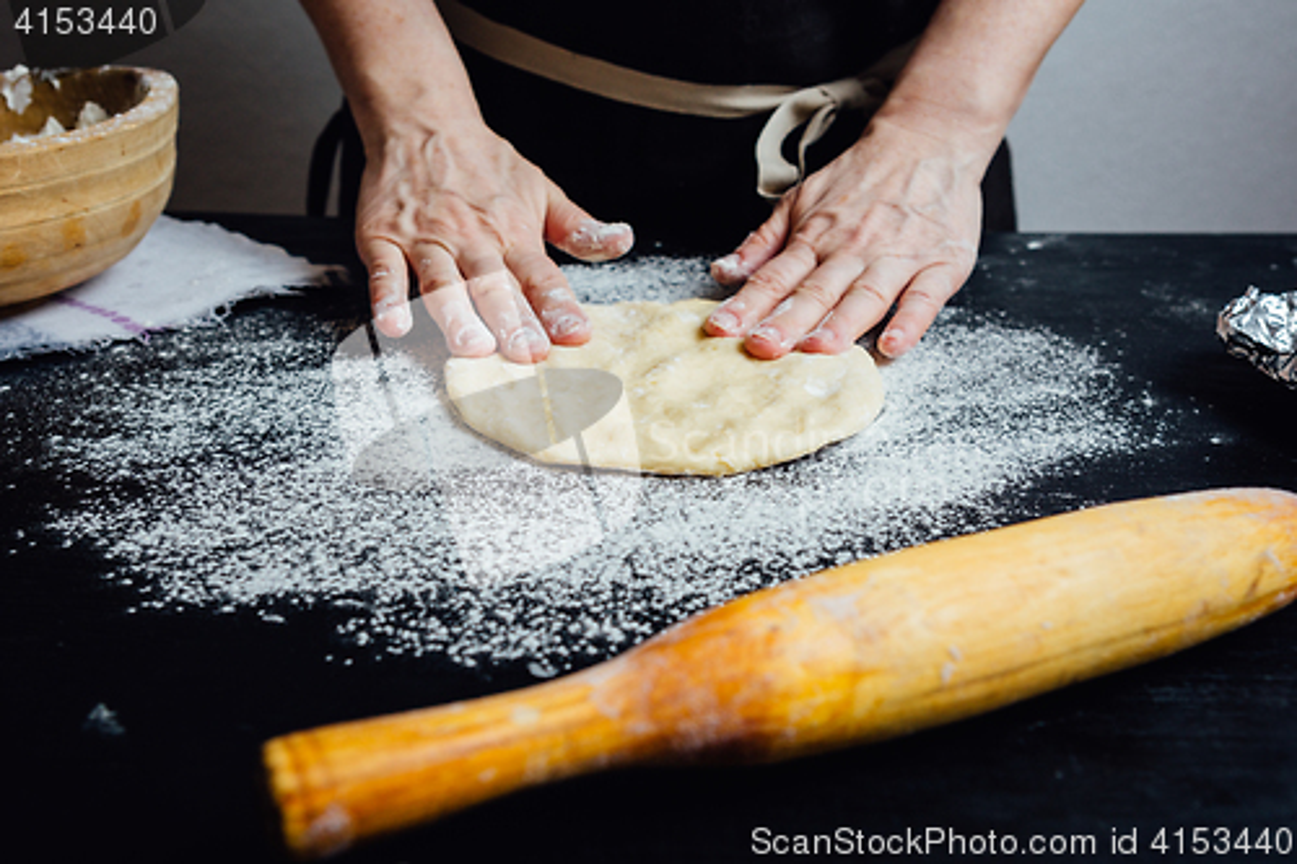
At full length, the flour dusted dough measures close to 185 mm.
